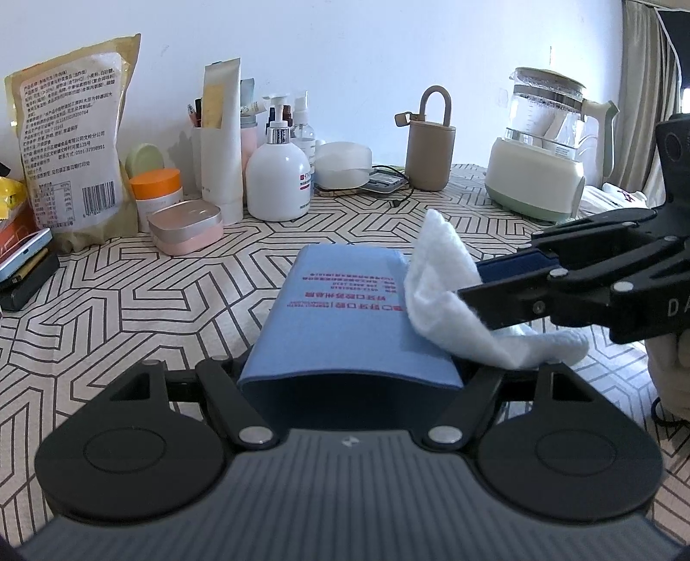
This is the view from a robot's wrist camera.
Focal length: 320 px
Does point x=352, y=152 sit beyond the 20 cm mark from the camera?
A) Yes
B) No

A)

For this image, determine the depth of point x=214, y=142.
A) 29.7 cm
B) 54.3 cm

A)

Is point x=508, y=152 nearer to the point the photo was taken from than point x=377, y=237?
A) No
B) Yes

A)

